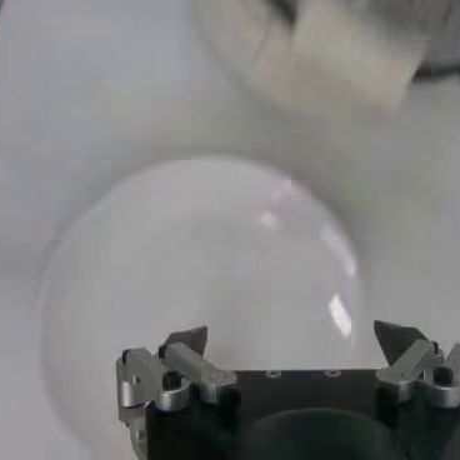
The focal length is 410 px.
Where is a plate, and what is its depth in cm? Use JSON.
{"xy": [209, 246], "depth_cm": 40.5}
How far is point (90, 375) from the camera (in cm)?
36.9
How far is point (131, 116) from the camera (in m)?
0.386
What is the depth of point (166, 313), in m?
0.394
